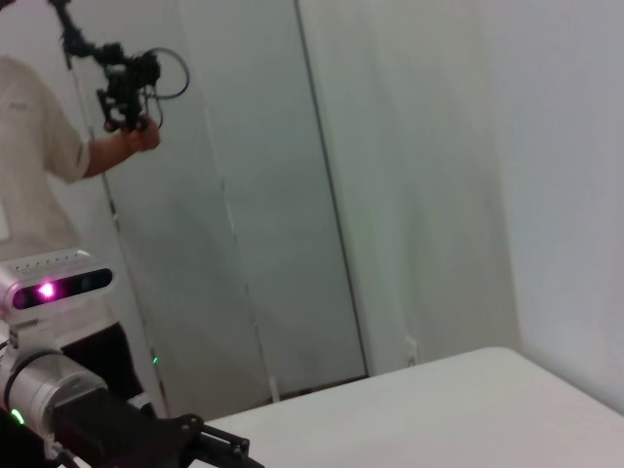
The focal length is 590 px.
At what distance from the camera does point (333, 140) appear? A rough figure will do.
About 1.7 m from the camera.
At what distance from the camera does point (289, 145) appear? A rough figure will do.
About 1.8 m from the camera.
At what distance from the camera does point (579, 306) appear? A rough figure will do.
About 0.7 m from the camera.
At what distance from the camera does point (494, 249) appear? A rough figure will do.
About 1.0 m from the camera.
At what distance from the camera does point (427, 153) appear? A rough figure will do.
About 1.2 m from the camera.
